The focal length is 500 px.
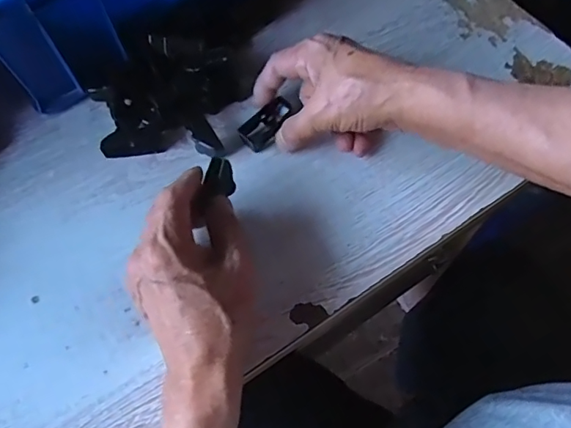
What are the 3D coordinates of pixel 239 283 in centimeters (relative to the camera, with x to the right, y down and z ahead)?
(-3.0, 4.5, 32.5)

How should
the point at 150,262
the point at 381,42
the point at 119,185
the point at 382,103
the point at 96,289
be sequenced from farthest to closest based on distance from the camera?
the point at 381,42
the point at 119,185
the point at 96,289
the point at 382,103
the point at 150,262

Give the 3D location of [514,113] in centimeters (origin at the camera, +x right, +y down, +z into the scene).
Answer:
(14.2, -6.3, 31.1)

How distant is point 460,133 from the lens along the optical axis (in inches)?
13.14

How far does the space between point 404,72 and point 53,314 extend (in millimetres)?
315

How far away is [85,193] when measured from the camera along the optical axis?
42.7 centimetres

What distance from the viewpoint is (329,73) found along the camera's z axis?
0.372 meters

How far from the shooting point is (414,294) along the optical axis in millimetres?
1104

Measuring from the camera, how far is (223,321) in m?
0.312

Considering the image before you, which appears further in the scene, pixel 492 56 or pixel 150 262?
pixel 492 56

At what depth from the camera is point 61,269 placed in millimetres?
401

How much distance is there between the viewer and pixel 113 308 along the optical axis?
0.380 metres

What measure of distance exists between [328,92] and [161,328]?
20.4 centimetres

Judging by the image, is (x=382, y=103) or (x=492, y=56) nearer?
(x=382, y=103)

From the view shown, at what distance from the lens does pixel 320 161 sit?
43.0 cm

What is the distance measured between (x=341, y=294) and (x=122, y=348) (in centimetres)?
16.8

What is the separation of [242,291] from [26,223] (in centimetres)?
21.3

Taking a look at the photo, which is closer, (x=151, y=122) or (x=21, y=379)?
(x=21, y=379)

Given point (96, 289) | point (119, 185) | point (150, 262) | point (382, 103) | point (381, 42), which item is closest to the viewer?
point (150, 262)

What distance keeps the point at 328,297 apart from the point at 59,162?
263mm

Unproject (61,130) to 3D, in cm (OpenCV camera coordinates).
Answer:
(-20.3, -7.5, 45.4)

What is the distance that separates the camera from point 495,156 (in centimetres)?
33.1

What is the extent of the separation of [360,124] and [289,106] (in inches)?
3.35
